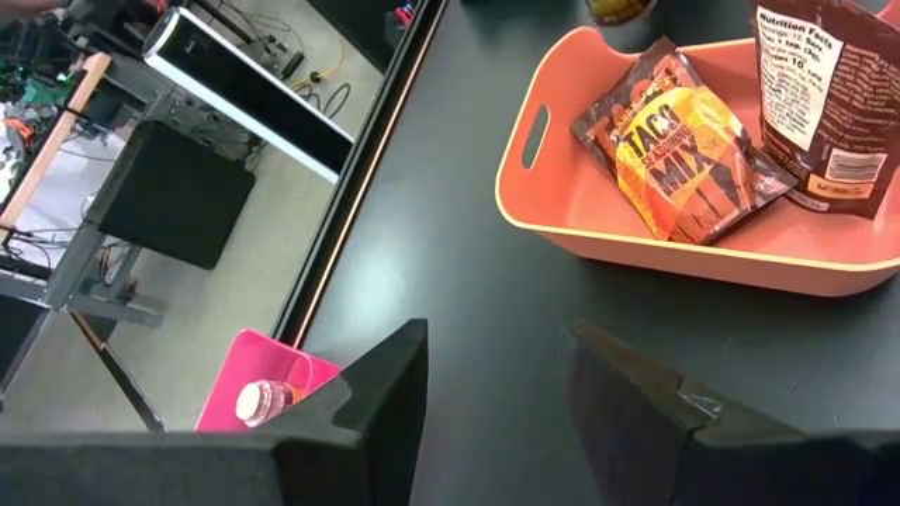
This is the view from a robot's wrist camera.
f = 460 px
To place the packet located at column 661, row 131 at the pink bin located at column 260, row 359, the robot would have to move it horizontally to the left in the image.
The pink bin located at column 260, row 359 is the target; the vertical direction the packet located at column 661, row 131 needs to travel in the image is down.
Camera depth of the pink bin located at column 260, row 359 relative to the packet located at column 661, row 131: farther.
